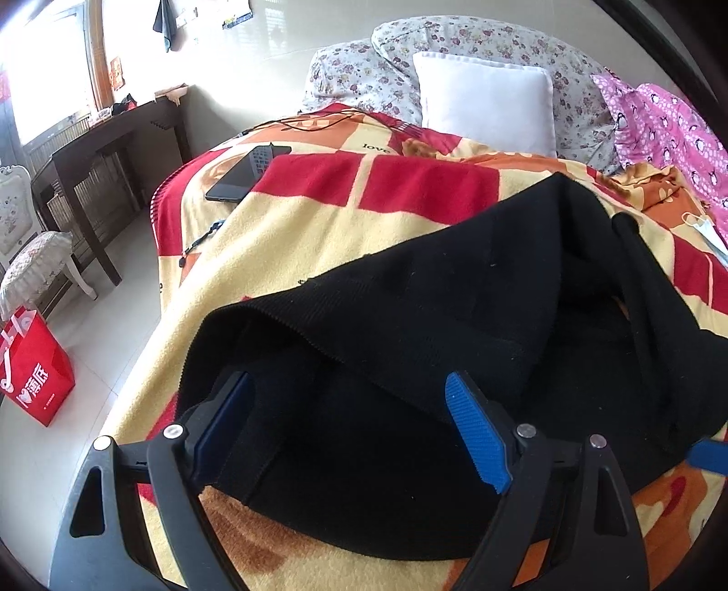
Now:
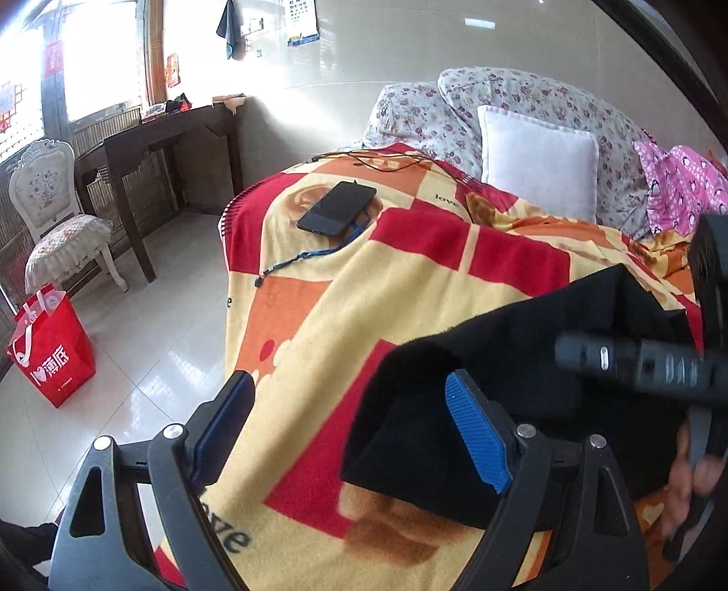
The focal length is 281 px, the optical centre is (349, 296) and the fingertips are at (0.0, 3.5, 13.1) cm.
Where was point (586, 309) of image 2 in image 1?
[522, 233]
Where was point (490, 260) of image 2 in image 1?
[387, 189]
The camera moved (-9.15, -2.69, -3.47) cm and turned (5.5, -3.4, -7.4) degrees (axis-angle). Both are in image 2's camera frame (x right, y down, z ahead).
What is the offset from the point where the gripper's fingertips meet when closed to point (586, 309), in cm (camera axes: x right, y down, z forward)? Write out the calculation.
Match in image 1: (522, 233)
Lens distortion: too large to triangulate
Estimated depth ≈ 18.5 cm
Right of the camera ≈ 21.2 cm
Down from the camera ≈ 1.1 cm
From the fingertips = (right, down, depth) − fingertips = (21.2, 1.1, 18.5) − (0.0, 3.5, 13.1) = (21.2, -2.4, 5.4) cm
Between the fingers? no
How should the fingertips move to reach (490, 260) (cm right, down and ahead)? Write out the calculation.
Match in image 1: (387, 189)
Lens distortion: too large to triangulate
Estimated depth ≈ 26.7 cm
Right of the camera ≈ 14.7 cm
Down from the camera ≈ -3.8 cm
From the fingertips = (right, down, depth) − fingertips = (14.7, -3.8, 26.7) − (0.0, 3.5, 13.1) = (14.7, -7.3, 13.6) cm
Between the fingers? no
